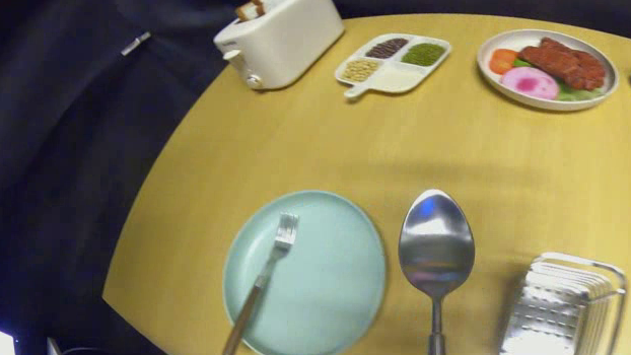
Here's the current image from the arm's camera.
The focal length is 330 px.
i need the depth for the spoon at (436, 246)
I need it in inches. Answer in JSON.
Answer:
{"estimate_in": 5.7}
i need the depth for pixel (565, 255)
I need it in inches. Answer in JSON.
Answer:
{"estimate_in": 9.4}
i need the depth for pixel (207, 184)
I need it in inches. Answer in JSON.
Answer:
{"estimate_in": 21.7}
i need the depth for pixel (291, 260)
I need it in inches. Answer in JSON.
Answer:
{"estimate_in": 14.8}
